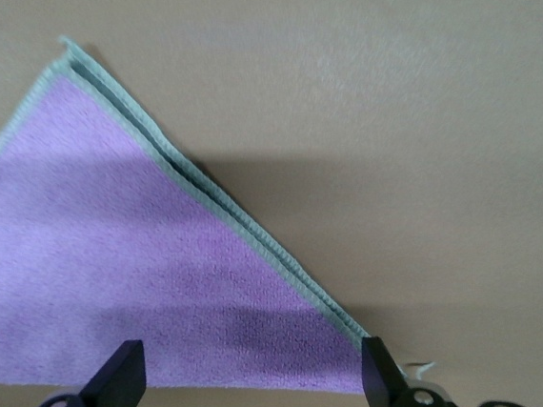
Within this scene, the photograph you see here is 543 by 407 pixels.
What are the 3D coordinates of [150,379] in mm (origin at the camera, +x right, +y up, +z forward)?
(-65, -95, 198)

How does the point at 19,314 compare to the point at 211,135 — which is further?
the point at 19,314

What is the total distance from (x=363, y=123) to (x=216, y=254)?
0.093 m

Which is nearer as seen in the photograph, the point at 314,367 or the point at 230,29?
the point at 230,29

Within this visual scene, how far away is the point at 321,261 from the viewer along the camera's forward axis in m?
0.181

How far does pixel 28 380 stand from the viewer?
0.661 feet

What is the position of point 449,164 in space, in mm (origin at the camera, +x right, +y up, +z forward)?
(82, 18, 168)

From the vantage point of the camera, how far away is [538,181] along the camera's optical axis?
0.167 m

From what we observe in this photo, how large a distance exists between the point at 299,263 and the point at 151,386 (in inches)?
4.18

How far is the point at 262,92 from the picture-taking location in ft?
0.545

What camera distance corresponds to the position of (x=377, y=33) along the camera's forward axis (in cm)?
15.8

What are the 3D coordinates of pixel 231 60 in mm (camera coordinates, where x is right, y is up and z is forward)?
(-18, 63, 164)

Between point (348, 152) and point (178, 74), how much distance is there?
0.276 feet

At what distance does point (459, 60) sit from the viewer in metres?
0.158

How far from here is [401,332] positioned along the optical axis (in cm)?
18.6

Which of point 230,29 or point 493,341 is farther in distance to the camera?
point 493,341

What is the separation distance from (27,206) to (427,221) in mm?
194

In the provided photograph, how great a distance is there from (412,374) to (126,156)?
0.593 feet

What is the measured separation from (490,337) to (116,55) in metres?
0.226

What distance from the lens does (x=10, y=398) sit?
0.672 feet

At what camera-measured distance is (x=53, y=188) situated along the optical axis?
0.179 m
